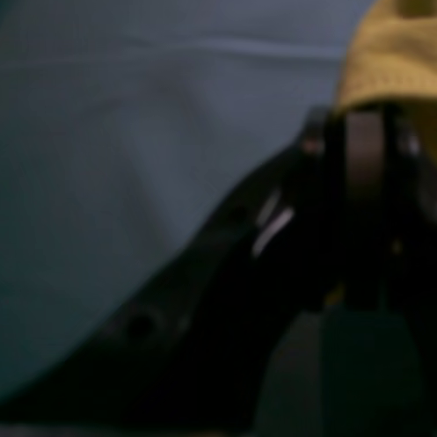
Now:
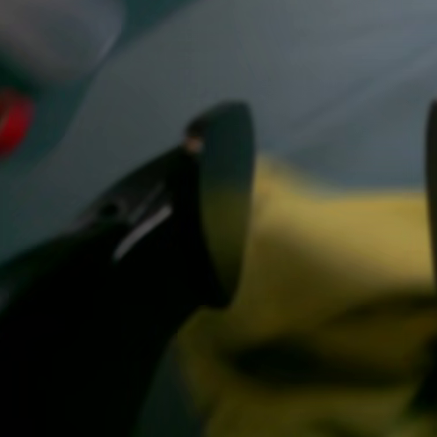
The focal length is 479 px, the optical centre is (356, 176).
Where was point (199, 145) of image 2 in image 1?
on the gripper
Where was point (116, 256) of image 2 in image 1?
on the gripper
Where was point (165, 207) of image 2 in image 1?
on the gripper
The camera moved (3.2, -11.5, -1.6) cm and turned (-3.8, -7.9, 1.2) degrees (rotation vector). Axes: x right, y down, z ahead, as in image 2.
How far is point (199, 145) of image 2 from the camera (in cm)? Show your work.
Match in image 1: it moves with the camera, so can't triangulate
Depth by eye ≈ 9.1 cm
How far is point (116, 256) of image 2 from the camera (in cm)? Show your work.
Match in image 1: it moves with the camera, so can't triangulate
Depth by eye ≈ 7.3 cm
